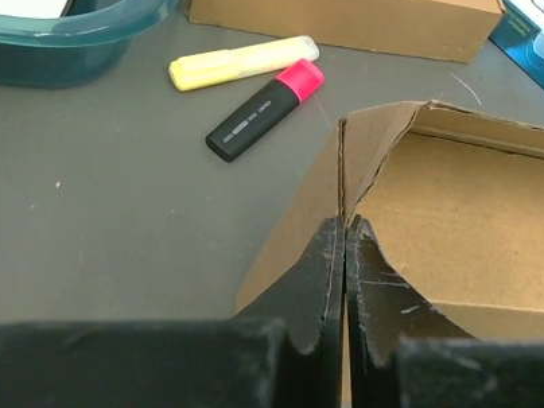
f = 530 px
- What depth does the camera see the spot at pixel column 108, row 233 at? Reply in plain English.
- The depth is 32.2 cm.
- What depth does the camera see the spot at pixel column 430, row 147 at? Reply in plain English.
- The depth is 18.6 cm.
- What depth does the camera see the spot at pixel column 428, row 260 at? Reply in plain English.
- The depth is 16.2 cm.
- What depth does the camera see the spot at pixel column 198, row 96 at? Reply in plain English.
- The depth is 38.0 cm.
- What depth does the camera see the spot at pixel column 187, row 58 at? Reply in plain English.
- The depth is 37.0 cm.
- What depth does the camera see the spot at pixel column 80, row 116 at? Reply in plain English.
- The depth is 35.1 cm.
- In three-dimensional space, how far apart are the spot at pixel column 187, row 58 and the spot at pixel column 80, row 116? Reply in plain English.
- Close to 8.0 cm.
- distance camera the spot at pixel column 482, row 93
Reply in plain English.
- It's roughly 45.6 cm from the lens.
